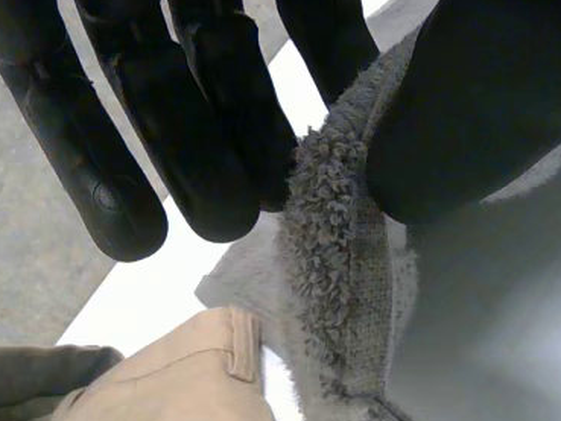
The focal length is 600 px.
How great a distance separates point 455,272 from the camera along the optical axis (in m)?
0.28

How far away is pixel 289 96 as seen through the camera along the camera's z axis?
2.025ft

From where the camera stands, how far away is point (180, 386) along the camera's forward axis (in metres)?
0.31

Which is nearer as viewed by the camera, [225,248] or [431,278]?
[431,278]

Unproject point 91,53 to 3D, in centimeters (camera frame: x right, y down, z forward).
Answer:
(-20.7, -17.2, 66.6)

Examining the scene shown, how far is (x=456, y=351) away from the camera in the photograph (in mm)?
250

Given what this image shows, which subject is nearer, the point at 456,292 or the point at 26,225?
the point at 456,292

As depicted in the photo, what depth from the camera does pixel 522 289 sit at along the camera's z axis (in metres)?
0.25

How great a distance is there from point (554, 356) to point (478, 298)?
0.153 ft

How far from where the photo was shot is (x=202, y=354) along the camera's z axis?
1.059 ft

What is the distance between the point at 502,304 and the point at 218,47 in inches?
6.68

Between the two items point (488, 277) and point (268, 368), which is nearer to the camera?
point (488, 277)

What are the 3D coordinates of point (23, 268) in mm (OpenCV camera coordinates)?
(-285, 65, 660)

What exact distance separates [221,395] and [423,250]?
0.13 m

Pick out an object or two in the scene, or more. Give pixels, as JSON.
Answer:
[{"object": "towel", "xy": [344, 266]}]

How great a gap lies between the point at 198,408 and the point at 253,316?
74 mm

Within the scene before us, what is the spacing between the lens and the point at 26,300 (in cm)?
66.5

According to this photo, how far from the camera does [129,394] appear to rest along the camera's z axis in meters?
0.32
